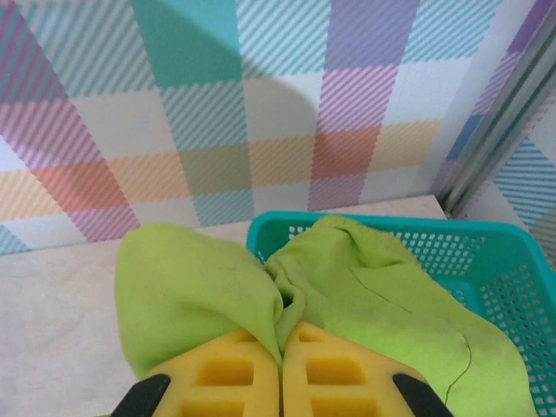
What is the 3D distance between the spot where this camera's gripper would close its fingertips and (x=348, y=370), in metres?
0.027

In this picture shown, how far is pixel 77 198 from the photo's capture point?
453 millimetres

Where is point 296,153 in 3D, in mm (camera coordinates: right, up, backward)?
(30, 75, -458)

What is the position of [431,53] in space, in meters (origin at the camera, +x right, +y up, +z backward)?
(0.172, 0.171, -0.371)

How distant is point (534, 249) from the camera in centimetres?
39.7

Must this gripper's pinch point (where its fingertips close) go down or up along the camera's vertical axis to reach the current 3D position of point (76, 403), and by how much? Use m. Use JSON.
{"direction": "down", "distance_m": 0.196}

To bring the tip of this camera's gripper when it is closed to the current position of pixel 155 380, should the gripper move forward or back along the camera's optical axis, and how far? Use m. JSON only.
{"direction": "back", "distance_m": 0.031}

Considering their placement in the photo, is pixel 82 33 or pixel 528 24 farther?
pixel 528 24

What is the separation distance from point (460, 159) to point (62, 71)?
0.531 meters

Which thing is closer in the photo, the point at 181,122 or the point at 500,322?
the point at 181,122

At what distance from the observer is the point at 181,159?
43.1 cm

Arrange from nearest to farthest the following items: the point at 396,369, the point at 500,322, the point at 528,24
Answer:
the point at 396,369 < the point at 528,24 < the point at 500,322

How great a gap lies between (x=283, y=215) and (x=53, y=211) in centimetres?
31.8

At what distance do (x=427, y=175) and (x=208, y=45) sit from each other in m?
0.397

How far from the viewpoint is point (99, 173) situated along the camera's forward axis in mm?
427

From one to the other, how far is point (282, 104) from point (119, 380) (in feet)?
1.273

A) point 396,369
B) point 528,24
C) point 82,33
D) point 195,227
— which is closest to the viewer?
point 396,369

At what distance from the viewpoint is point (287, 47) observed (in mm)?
338

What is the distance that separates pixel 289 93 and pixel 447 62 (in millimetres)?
184

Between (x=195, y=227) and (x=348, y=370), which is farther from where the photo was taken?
(x=195, y=227)

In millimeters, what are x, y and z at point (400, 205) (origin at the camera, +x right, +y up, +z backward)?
(213, 7, -576)

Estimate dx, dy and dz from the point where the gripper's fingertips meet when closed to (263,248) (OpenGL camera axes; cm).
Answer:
(-1.5, -1.4, -34.5)

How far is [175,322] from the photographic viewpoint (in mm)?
87

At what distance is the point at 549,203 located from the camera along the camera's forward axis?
0.423 meters

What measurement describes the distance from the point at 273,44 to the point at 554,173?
0.369 metres

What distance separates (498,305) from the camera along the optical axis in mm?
442

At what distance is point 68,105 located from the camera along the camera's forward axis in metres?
0.346
